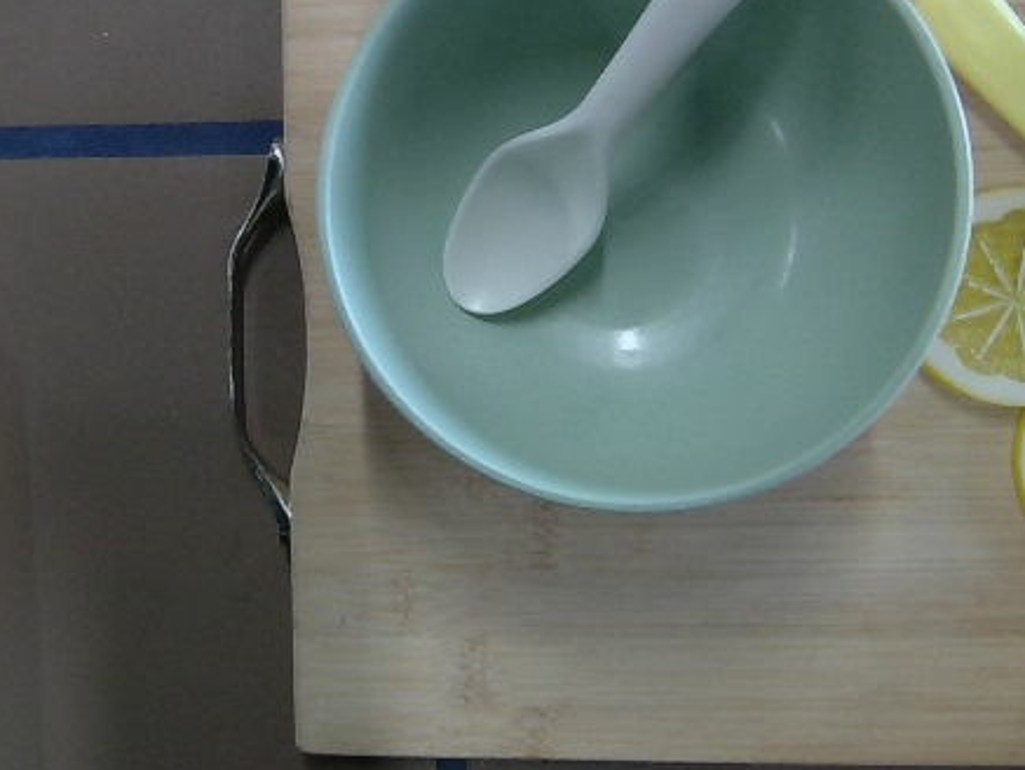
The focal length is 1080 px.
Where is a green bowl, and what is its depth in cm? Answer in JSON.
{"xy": [756, 304], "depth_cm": 26.9}
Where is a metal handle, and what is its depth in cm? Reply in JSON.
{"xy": [266, 217], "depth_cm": 32.5}
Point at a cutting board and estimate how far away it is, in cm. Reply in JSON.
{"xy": [850, 616], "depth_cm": 29.7}
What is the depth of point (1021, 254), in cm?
29.1
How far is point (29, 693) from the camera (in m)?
0.332
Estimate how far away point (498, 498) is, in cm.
30.5
